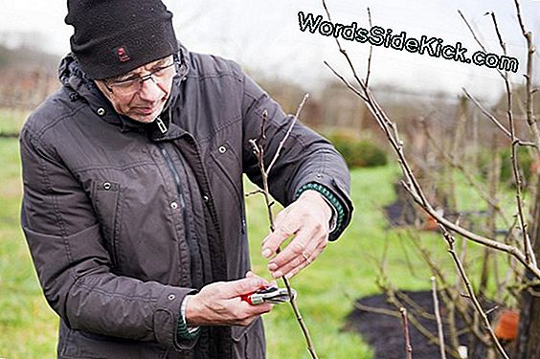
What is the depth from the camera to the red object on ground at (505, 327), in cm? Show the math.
Opposite edges: (507, 309), (507, 341)
True size parallel to the image plane ≈ 8.8 cm
Size in pixels = 341 - 309 = 32 px
Focal length ≈ 1190 px
Depth = focal length · true size / size in pixels = 1190 · 8.8 / 32 = 327.2 cm
